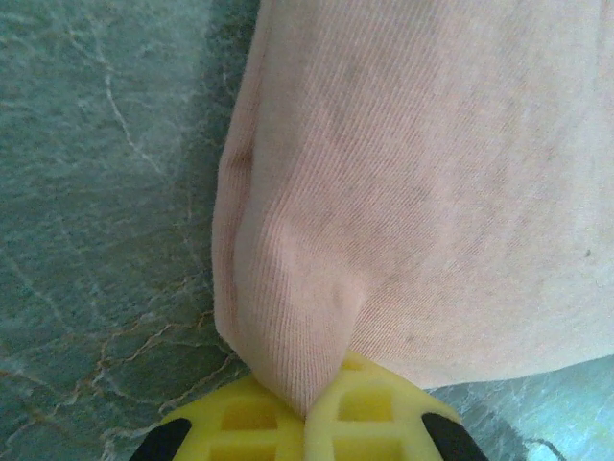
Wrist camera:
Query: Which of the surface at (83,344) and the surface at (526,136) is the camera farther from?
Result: surface at (526,136)
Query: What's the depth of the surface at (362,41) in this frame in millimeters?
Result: 72
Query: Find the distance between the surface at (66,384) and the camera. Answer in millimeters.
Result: 73
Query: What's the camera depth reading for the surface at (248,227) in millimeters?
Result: 71
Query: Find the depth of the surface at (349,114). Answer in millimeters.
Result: 75
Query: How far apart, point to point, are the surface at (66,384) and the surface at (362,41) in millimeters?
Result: 88
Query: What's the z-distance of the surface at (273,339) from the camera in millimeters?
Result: 67
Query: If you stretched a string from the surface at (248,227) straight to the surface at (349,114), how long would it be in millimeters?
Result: 30
